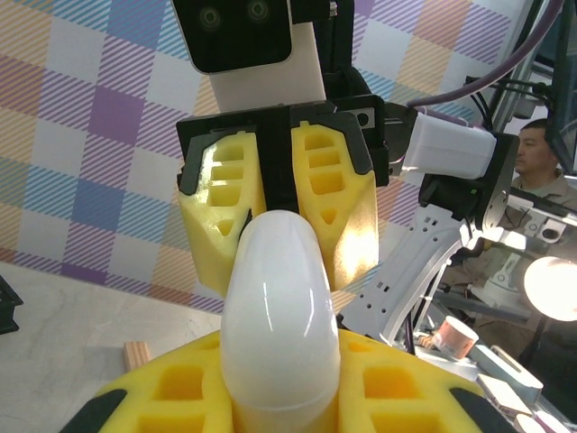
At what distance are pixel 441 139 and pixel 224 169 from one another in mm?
287

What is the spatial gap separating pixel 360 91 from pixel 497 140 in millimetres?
257

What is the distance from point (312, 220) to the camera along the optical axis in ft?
0.324

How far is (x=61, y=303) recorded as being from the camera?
554 mm

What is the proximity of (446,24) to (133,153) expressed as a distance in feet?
2.118

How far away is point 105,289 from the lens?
63.1cm

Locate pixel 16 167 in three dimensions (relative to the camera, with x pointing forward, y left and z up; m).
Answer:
(0.655, 0.498, 0.094)

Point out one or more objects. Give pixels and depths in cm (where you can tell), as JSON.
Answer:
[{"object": "man", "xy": [534, 168]}, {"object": "glossy white charging case", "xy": [279, 298], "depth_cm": 6.2}, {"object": "small wooden block", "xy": [136, 354], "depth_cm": 47.3}]

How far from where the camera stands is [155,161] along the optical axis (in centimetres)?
67.5

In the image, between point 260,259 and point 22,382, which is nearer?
point 260,259

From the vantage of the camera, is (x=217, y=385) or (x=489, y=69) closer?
(x=217, y=385)

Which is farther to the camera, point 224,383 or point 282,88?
point 282,88

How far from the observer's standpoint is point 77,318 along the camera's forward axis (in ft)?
1.741

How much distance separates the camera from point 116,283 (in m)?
0.722

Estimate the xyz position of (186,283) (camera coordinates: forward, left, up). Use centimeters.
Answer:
(73.7, 20.2, -13.7)

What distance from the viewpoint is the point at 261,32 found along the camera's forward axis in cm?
13.8

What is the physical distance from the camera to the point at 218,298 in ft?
2.457

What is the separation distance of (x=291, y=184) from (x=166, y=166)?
0.568 metres
